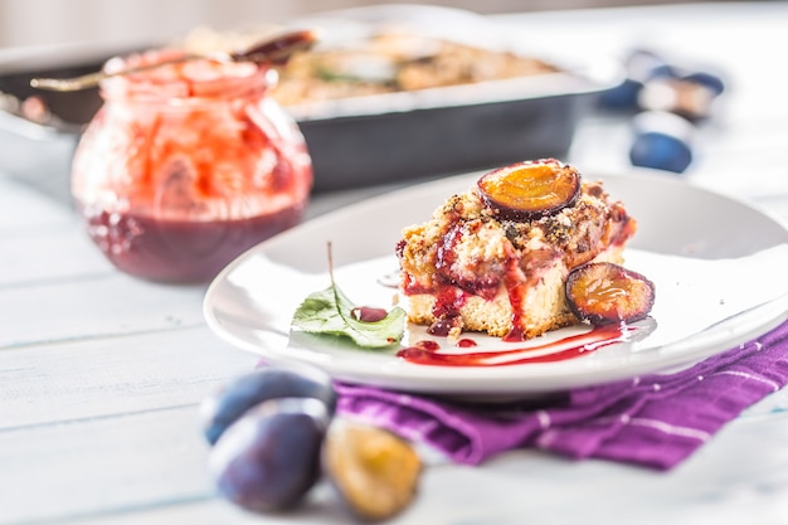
Q1. how long is the thing, the halved plum with pit at 530,189
Report lengths in centimetres.
A1. 4.0

Q2. How broad is the glass jar of plum jam, in centimetres?
A2. 10.1

Q3. I need the actual distance from the halved plum with pit at 530,189 to the glass jar of plum jam at 188,166, not the on-screen one. Report lengths in centimetres.
A3. 16.3

Q4. Compute the real length of the whole blue plum at 261,393. Report lengths in centimetres.
A4. 4.5

Q5. I'd like the distance from the camera to the halved plum with pit at 530,189. Report lengths in centimetres.
A5. 64.4

